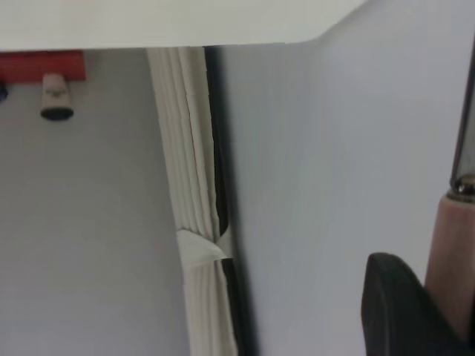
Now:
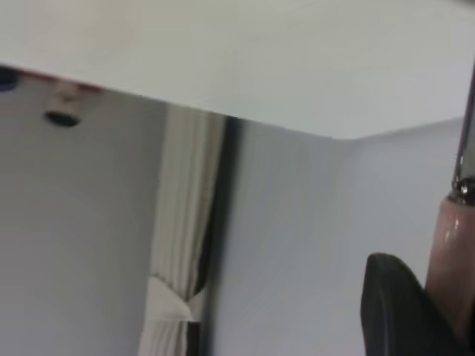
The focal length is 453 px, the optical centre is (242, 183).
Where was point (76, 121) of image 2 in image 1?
[70, 111]
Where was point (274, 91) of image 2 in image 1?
[231, 4]
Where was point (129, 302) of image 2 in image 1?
[166, 262]
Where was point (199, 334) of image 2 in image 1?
[234, 268]
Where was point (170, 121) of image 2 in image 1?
[155, 88]
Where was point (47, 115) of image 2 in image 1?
[43, 113]
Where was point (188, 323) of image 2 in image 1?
[222, 261]
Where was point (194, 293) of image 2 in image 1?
[220, 233]
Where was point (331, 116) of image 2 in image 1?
[286, 16]
